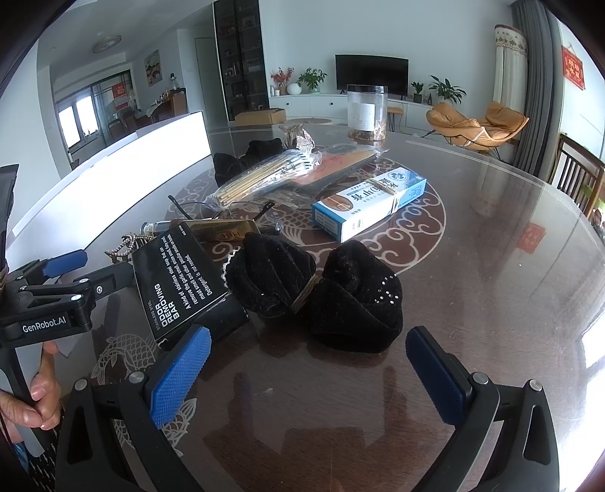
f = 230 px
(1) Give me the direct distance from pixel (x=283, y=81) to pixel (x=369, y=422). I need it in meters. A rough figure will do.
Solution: Best guess: 3.53 m.
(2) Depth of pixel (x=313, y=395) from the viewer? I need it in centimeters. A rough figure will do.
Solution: Around 12 cm.
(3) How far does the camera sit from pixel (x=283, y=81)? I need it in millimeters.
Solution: That's 2504 mm.
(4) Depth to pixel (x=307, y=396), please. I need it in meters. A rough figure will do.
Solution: It's roughly 0.11 m from the lens.
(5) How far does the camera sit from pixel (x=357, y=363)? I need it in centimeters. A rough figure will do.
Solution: It's 13 cm away.
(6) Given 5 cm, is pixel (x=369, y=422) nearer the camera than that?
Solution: No.
